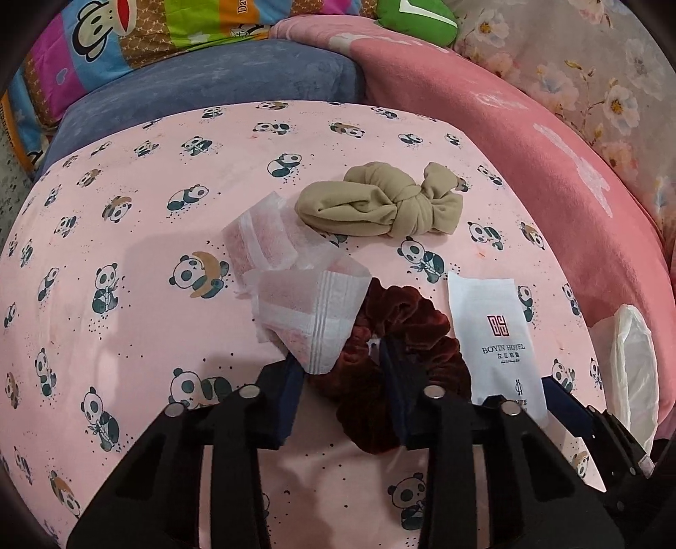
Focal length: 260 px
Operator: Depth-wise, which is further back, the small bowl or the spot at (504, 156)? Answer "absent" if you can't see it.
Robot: absent
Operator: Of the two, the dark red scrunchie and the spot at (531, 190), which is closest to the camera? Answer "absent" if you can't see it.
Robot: The dark red scrunchie
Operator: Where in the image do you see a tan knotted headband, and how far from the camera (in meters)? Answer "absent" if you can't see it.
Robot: (380, 203), 0.138 m
